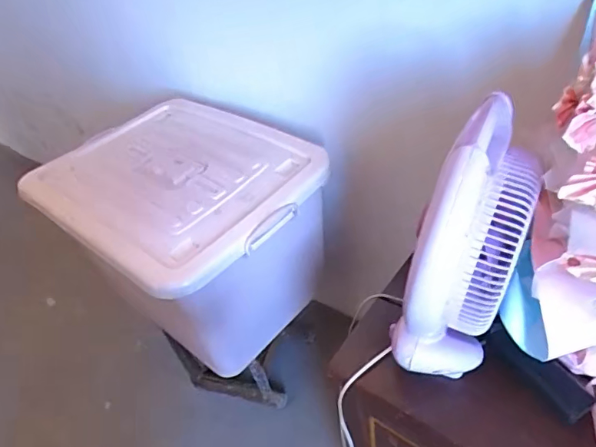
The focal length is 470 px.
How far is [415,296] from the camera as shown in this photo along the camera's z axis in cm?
57.4

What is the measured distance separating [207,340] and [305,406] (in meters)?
0.52

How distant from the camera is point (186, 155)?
3.392 ft

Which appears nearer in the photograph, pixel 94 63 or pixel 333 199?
pixel 333 199

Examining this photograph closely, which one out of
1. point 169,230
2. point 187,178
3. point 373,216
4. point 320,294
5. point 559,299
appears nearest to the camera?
point 559,299

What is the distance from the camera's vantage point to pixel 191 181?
0.99 meters

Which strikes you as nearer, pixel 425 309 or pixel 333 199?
pixel 425 309

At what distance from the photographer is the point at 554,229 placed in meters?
0.55

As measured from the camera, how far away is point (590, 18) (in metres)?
0.62

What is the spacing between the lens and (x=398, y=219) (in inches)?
44.64

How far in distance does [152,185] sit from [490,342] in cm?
70.8

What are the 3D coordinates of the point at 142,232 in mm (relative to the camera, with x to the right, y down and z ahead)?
(-290, 16, 916)

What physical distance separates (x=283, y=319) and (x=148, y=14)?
2.490 ft

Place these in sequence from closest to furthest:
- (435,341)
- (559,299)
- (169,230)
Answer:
(559,299) → (435,341) → (169,230)

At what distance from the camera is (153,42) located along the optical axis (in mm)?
1163

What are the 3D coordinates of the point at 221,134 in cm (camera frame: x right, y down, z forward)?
(-16.8, -19.7, 106.1)

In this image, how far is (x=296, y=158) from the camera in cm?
100.0

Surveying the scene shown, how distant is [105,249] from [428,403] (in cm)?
60.6

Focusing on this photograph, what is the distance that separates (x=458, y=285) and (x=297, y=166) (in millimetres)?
521

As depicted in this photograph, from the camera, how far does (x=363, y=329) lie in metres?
0.80

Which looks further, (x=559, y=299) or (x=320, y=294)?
(x=320, y=294)

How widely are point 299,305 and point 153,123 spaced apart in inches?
22.48

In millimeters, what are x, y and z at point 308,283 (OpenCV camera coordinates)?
(27, 149, 1169)
